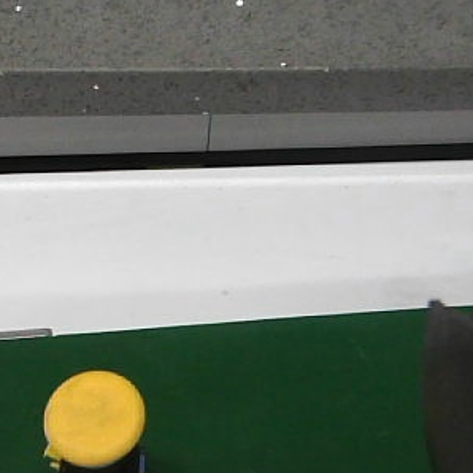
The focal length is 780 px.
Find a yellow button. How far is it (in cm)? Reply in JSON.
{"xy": [96, 410], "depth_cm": 29.3}
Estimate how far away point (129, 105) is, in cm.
53.7
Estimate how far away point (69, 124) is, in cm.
55.5
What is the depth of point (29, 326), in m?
0.484
